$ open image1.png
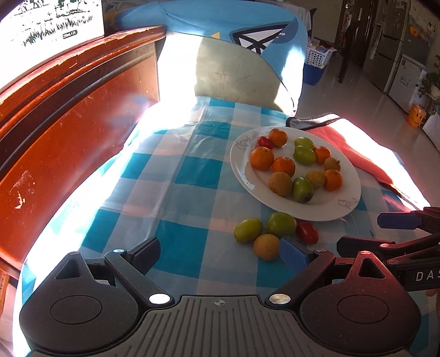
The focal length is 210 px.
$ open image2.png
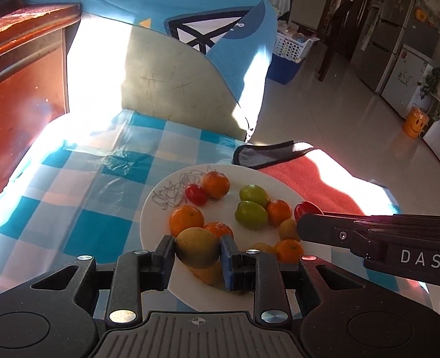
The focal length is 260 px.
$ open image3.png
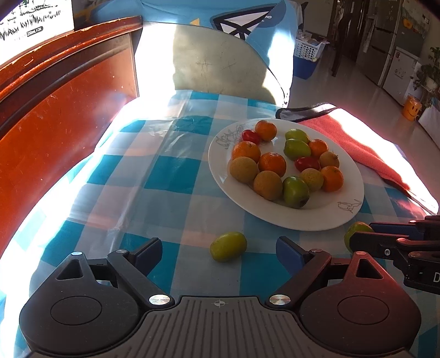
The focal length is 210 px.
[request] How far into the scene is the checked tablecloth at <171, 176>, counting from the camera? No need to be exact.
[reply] About 23 centimeters
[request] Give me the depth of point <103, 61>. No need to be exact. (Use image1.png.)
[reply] About 19 centimeters
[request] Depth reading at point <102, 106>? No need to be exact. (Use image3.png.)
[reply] About 27 centimeters
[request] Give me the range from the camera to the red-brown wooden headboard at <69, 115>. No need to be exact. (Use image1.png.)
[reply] About 18 centimeters
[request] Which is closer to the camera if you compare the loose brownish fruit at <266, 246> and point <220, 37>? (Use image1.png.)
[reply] The loose brownish fruit at <266, 246>
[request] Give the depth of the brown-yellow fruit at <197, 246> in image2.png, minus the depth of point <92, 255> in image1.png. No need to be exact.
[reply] -5 centimeters
